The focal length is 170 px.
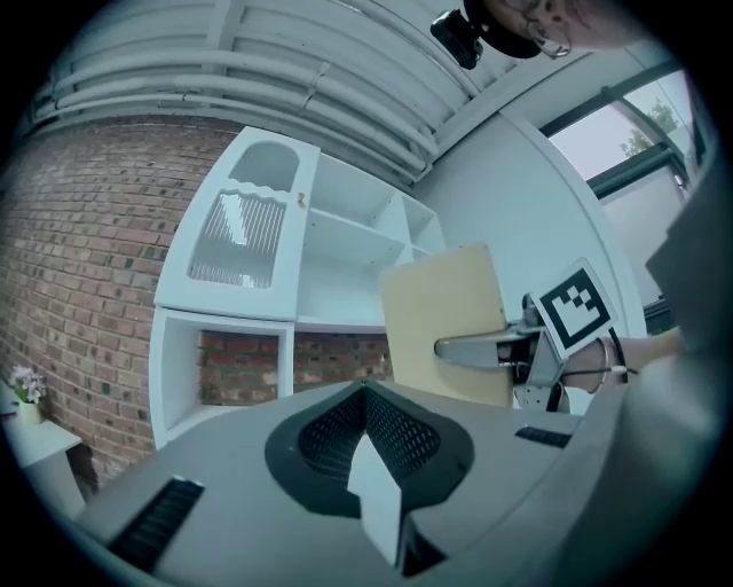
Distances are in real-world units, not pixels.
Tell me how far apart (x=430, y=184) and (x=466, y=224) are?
597 millimetres

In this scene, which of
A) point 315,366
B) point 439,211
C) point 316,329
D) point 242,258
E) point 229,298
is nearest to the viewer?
point 229,298

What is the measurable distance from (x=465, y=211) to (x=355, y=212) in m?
0.79

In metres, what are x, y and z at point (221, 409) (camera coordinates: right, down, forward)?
(-0.418, 0.334, 0.353)

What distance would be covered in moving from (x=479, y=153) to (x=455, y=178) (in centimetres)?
27.7

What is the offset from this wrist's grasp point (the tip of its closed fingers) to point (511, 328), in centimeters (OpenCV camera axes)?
(15.1, -1.5, 4.6)

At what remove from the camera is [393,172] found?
1.37 m

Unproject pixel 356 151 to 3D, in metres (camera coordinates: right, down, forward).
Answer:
(-0.078, -1.104, 1.124)

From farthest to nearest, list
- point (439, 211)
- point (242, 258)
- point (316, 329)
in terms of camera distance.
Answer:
point (439, 211) > point (316, 329) > point (242, 258)

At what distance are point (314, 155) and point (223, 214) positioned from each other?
1.297ft

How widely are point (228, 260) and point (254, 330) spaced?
0.605 feet

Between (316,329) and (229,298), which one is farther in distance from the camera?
(316,329)

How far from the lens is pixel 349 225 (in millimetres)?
533

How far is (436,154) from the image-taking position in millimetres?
1038

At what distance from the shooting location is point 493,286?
0.590 feet

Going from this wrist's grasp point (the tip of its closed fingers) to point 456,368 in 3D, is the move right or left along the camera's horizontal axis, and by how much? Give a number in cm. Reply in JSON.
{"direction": "right", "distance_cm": 10.1}

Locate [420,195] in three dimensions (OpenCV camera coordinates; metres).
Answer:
(0.493, -0.900, 1.421)

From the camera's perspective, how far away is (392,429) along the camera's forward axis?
0.244 feet

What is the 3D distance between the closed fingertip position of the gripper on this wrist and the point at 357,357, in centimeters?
69.1

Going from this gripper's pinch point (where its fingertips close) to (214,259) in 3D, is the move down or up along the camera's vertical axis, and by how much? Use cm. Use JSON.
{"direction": "up", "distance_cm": 12.5}

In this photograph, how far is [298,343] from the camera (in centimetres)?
63.3

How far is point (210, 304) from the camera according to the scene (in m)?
0.27

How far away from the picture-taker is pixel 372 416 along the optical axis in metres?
0.09

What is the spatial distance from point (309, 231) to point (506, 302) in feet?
3.34

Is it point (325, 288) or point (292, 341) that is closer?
point (292, 341)

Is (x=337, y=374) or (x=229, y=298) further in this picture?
(x=337, y=374)

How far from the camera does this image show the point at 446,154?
3.952 ft
